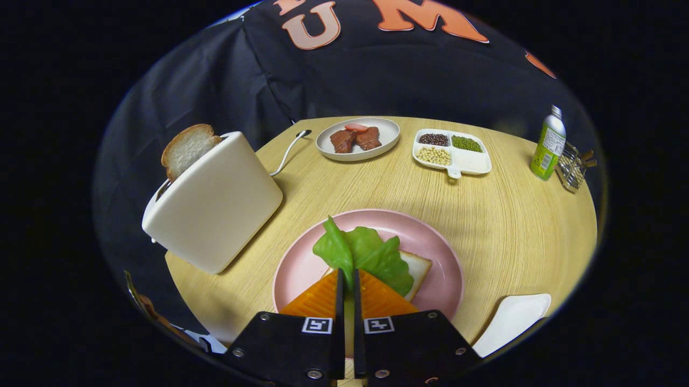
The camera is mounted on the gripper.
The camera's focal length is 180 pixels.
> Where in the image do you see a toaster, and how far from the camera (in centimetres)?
(212, 201), 17.9 cm
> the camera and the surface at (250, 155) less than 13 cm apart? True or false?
false
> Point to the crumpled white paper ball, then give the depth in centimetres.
The camera can't see the crumpled white paper ball from here.
